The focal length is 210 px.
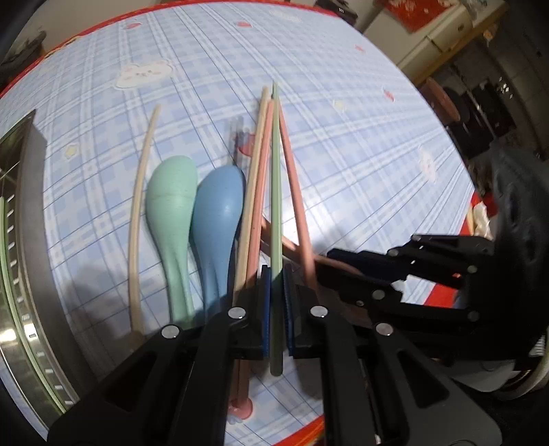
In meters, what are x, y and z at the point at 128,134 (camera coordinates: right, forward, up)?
(-0.119, 0.132, 0.070)

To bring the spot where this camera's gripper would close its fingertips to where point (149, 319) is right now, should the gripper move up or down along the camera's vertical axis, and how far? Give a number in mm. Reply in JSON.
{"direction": "down", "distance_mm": 29}

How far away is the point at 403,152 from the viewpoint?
243 mm

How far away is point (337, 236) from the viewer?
0.169m

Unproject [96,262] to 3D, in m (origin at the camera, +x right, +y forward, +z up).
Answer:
(-0.122, 0.104, -0.029)

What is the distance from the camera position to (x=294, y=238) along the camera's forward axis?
156mm

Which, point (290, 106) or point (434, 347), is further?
point (290, 106)

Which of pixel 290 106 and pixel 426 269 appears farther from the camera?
pixel 290 106

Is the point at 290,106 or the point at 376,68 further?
the point at 376,68

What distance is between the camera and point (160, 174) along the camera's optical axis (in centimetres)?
12.2

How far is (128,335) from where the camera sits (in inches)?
3.91

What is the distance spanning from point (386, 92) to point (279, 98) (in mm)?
239

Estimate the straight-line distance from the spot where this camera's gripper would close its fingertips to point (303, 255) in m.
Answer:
0.025

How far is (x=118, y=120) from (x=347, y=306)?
0.819ft

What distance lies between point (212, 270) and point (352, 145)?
184mm

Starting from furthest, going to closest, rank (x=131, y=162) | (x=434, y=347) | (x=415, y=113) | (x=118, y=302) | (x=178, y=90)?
(x=415, y=113) > (x=178, y=90) > (x=131, y=162) > (x=118, y=302) > (x=434, y=347)

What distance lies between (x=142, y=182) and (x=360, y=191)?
188mm

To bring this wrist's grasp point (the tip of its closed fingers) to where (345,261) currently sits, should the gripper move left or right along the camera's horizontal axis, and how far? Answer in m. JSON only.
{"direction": "right", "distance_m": 0.051}

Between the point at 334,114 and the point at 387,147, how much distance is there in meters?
0.083

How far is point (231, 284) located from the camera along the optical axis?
0.128m

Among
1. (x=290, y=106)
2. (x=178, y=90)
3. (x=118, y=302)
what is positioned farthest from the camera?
(x=290, y=106)

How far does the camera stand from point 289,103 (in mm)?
193

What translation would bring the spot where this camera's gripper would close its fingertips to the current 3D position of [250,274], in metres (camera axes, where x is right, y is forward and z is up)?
(-0.014, -0.008, 0.003)

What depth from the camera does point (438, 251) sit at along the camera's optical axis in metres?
0.118

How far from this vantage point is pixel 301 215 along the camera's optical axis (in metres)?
0.155

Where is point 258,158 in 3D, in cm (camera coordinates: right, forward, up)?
(-1.2, 15.2, 4.6)

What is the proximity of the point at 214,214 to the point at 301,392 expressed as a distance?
151 mm
